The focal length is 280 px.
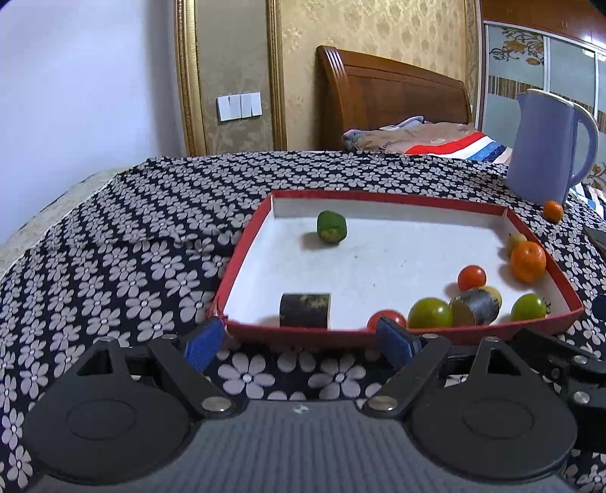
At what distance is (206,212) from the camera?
38.4cm

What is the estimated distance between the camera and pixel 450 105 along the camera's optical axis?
5.790ft

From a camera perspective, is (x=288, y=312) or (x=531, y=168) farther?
(x=531, y=168)

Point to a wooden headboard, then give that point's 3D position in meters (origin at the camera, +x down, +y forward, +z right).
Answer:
[390, 98], at (-0.828, 1.313, 0.489)

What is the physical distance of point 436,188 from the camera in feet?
1.461

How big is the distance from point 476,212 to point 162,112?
98.0cm

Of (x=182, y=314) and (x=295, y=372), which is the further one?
(x=182, y=314)

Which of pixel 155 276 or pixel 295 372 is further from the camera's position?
pixel 155 276

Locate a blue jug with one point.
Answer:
[545,150]

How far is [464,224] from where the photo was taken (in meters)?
0.322

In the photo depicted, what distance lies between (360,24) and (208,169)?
50.03 inches

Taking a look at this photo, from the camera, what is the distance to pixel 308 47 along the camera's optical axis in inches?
39.73

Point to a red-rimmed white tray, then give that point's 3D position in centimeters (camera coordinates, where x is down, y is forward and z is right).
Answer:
(242, 266), at (1.2, 24.3, -5.0)

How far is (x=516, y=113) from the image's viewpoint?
7.457 feet

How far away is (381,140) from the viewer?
1.056 m

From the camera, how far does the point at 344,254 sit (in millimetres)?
285

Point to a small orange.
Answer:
(553, 211)

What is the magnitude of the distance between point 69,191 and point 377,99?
1369mm

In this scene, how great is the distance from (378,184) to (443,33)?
7.283ft

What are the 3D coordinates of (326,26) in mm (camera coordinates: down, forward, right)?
(-1045, 1003, 124)

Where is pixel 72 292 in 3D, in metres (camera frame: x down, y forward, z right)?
(0.045, 0.241, -0.257)
